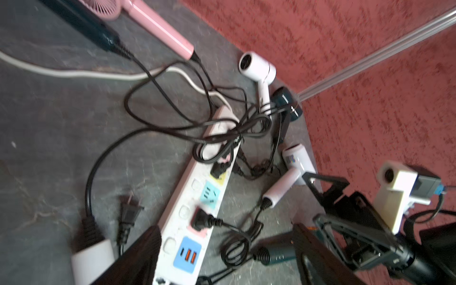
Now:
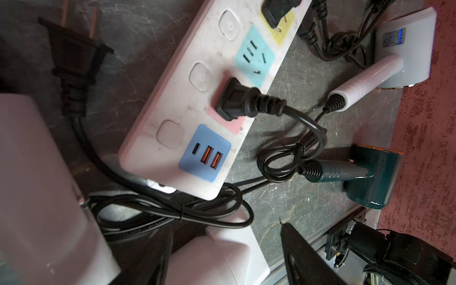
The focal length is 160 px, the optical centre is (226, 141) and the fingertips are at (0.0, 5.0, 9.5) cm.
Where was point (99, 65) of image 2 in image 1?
[137, 215]
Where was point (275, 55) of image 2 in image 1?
[220, 190]
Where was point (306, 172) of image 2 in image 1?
[258, 258]
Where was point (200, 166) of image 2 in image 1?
[185, 263]
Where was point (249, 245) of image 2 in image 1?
out of view
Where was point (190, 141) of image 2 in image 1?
[179, 247]
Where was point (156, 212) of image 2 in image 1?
out of view
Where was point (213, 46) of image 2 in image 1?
[189, 196]
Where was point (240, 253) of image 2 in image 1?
out of view
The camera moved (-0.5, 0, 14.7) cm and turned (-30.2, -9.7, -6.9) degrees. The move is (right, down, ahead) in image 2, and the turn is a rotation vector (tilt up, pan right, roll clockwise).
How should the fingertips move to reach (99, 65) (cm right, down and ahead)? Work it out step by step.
Same point in image 1: (137, 215)
Lens distortion: small
With the camera's turn undone = (137, 215) rotated by (30.2, 9.7, 6.9) degrees = (173, 116)
Disparity in x = 173 - 99 = 74 px
Pixels from centre = 173 - 226 = -53 px
Depth = (focal length * move right - pixels from centre * move ahead) / disparity = (160 * (-0.5) - (-53) * 14.7) / 74 = (-80 - (-779.1)) / 74 = 699.1 / 74 = 9.4 cm
Right of the camera ≈ -7.5 cm
Down from the camera ≈ -4.2 cm
From the fingertips = (right, down, depth) - fingertips = (-7.5, -4.2, 9.4) - (0.0, 5.0, 9.5) = (-7.5, -9.2, -0.1) cm
If I closed now, would that point be between the fingertips? no
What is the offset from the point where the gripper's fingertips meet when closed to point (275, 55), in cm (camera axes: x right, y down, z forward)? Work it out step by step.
Same point in image 1: (220, 190)
Lens distortion: small, but non-square pixels can throw off triangulation
Estimated depth ≈ 14.4 cm
Right of the camera ≈ 4.4 cm
Down from the camera ≈ -7.2 cm
From the fingertips = (right, down, depth) - fingertips = (4.4, -7.2, 14.4) - (0.0, 5.0, 9.5) = (4.4, -12.2, 4.9) cm
If I closed now, would that point be between the fingertips? no
